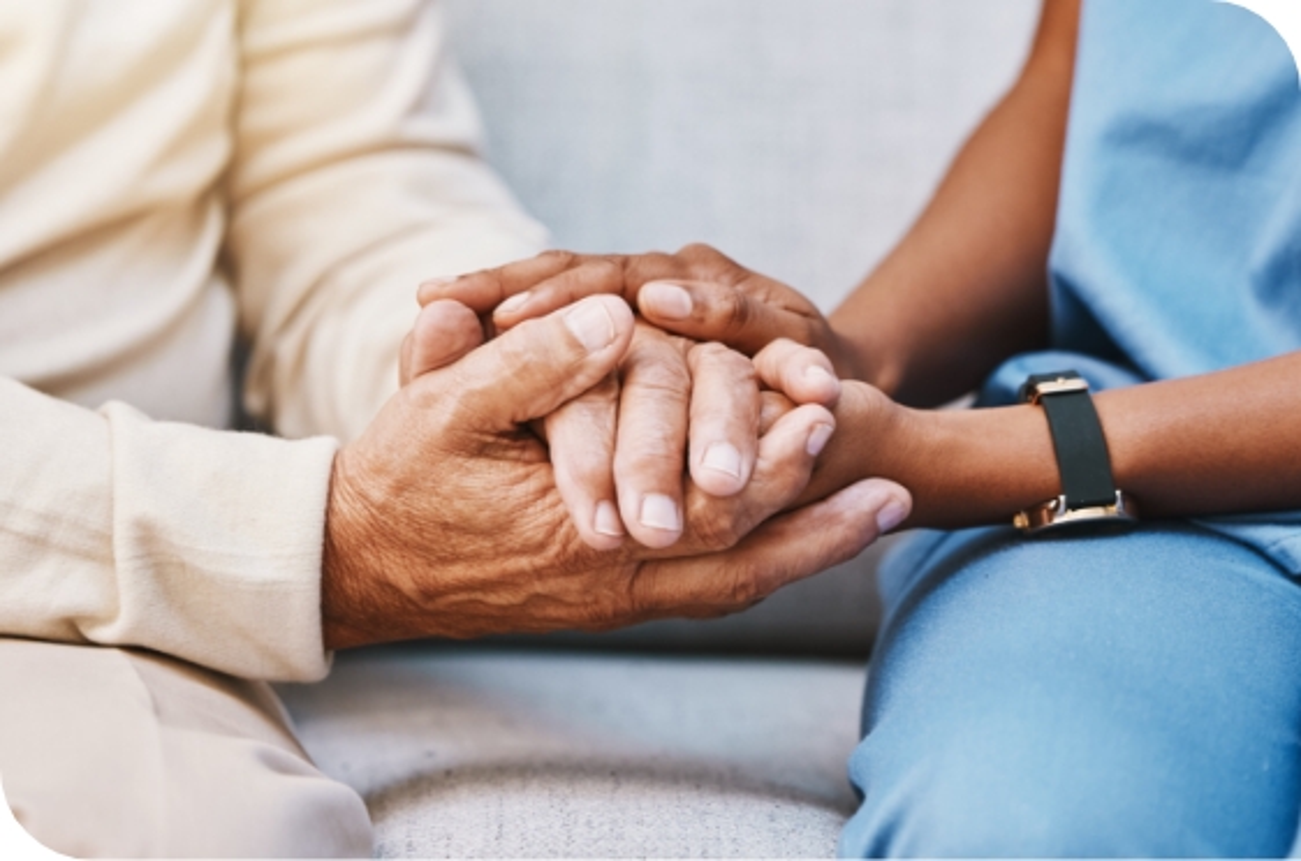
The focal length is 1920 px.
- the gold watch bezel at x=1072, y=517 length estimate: 0.037 m
